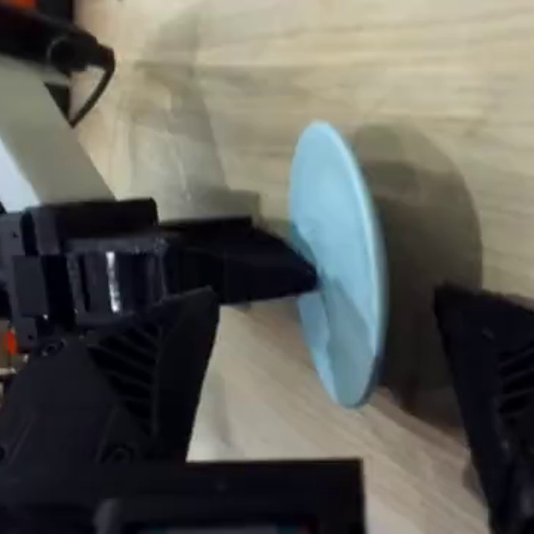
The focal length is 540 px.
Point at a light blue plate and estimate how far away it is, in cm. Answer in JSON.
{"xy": [334, 221], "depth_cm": 22.1}
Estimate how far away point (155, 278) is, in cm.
22.6
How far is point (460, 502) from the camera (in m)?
0.213
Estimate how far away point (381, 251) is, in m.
0.168
